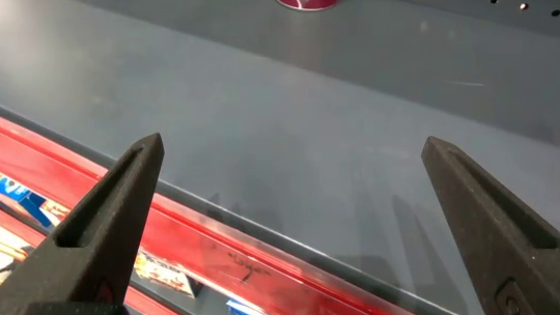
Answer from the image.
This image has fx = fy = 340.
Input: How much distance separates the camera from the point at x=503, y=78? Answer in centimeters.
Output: roughly 26.1 cm
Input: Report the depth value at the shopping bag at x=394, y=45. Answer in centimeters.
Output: not in view
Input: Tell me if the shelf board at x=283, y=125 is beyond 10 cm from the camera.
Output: yes
